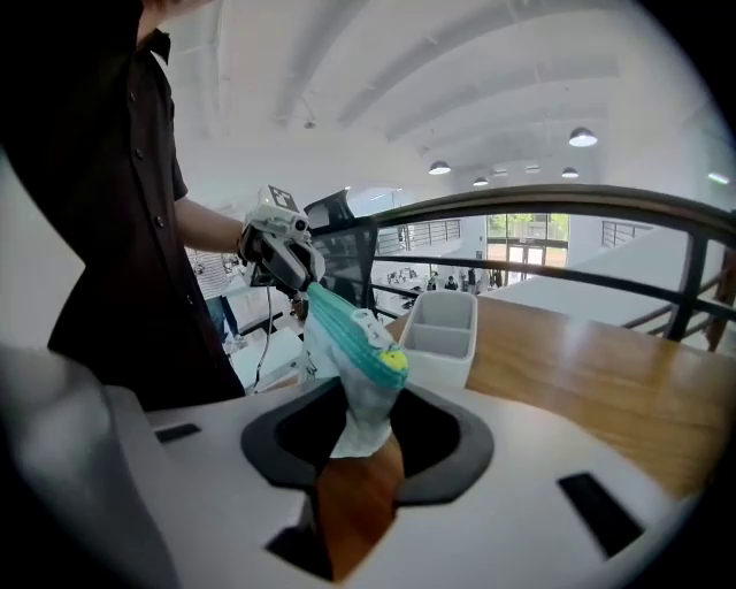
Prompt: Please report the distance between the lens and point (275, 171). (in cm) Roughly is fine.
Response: It's about 301 centimeters away.

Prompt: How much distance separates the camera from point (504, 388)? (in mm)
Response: It's roughly 177 millimeters from the lens.

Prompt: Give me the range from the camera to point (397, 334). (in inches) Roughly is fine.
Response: Roughly 14 inches.

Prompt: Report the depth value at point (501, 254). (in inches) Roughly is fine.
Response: Around 229 inches.

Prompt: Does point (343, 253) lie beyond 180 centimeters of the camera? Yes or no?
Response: no

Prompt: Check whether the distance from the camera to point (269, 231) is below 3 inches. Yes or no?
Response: no

